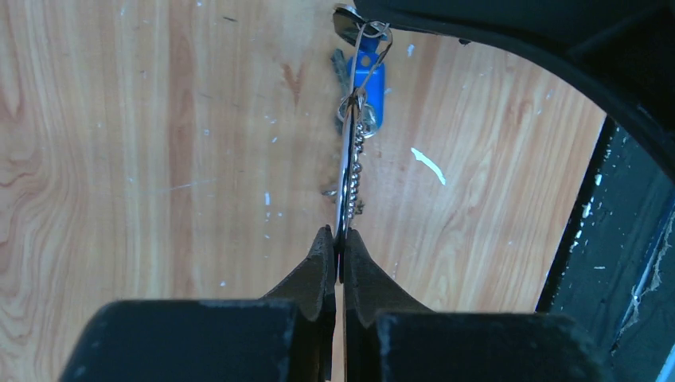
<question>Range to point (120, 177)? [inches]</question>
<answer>Close to 8.2 inches.</answer>
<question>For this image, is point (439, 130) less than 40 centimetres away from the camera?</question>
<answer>yes</answer>
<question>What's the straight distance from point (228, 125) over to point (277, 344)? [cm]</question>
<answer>roughly 19.2 centimetres</answer>
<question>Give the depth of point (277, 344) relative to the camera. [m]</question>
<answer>Approximately 0.032 metres.</answer>
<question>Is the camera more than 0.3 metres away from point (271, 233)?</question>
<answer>no</answer>
